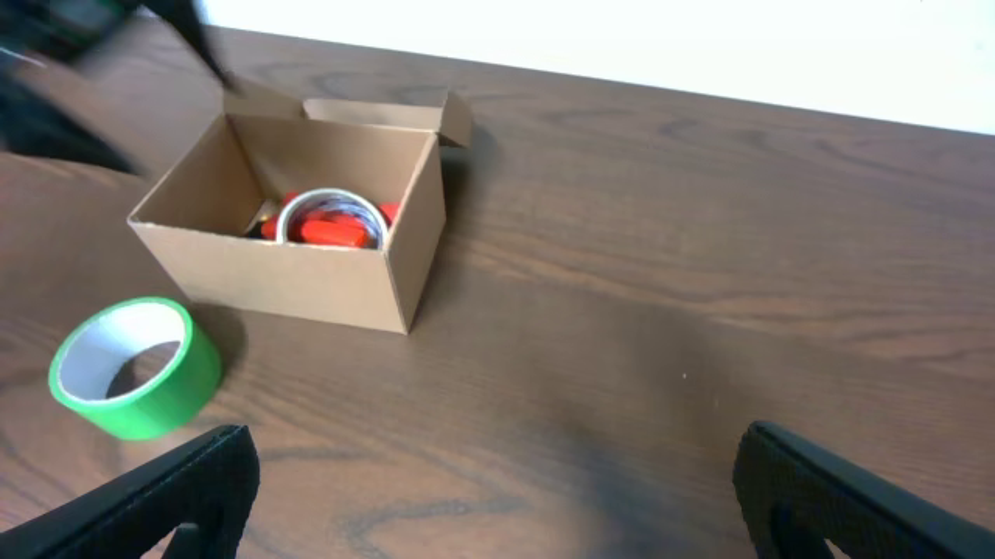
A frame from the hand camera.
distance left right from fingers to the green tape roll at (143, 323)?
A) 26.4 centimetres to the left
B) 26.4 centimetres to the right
A
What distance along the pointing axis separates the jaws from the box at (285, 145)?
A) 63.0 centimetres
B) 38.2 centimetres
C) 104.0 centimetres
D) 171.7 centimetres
B
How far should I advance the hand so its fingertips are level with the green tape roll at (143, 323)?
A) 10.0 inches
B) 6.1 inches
A
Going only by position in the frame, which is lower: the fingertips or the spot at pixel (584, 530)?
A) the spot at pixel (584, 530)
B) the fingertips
A
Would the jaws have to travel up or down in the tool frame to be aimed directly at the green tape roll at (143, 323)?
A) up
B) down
B
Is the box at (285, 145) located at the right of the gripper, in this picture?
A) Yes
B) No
B
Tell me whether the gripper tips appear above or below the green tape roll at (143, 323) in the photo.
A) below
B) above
A
